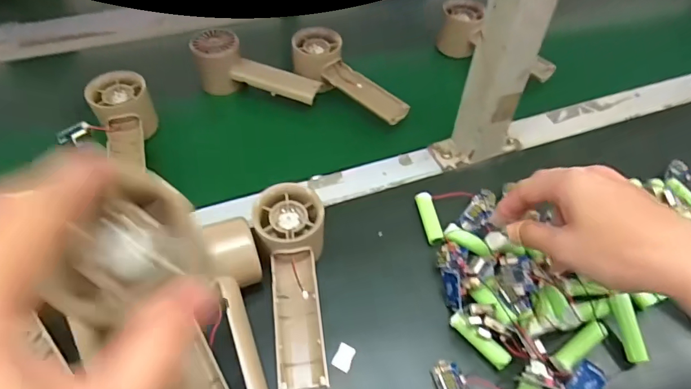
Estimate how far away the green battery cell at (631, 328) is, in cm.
34.3
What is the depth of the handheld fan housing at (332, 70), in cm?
49.7
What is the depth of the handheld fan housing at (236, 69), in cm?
51.2
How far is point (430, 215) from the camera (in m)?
0.40
